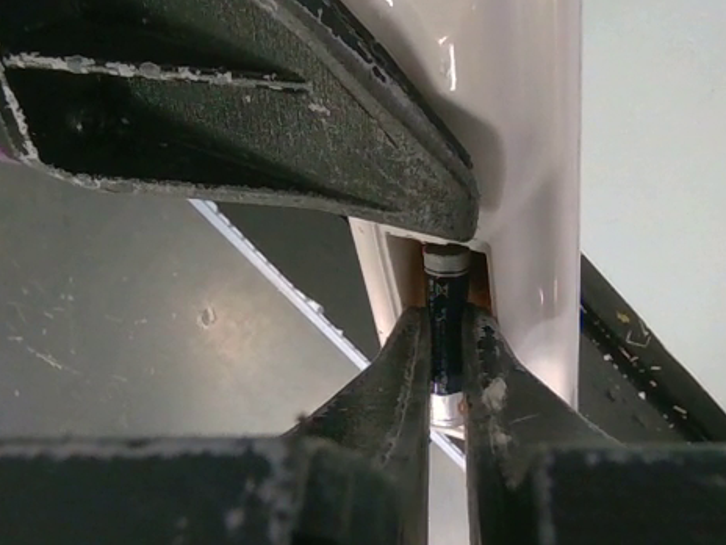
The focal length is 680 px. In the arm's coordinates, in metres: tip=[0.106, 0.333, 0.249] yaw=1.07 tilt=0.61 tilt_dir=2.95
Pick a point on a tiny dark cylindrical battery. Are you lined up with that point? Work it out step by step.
Tiny dark cylindrical battery: pixel (443, 257)
Where the gripper would land if lowered vertically: (539, 140)
Error right in the picture ≈ 0.002 m
Error up in the picture ≈ 0.018 m (as if seen from straight overhead; perspective puts the point's pixel below the landing spot)
Picture right, in the arm's axes = (cos(yaw), sin(yaw)) = (cos(1.07), sin(1.07)) = (0.480, 0.877)
Picture up, in the arm's axes = (-sin(yaw), cos(yaw)) = (-0.877, 0.480)
Move = error right · picture right + error up · picture up = 0.002 · (0.480, 0.877) + 0.018 · (-0.877, 0.480) = (-0.015, 0.010) m
Target = tip + move = (0.106, 0.333) + (-0.015, 0.010) = (0.091, 0.343) m
Length of the move = √((-0.015)² + 0.010²) = 0.018 m
Lined up (within 0.02 m)? 0.018 < 0.02, so yes
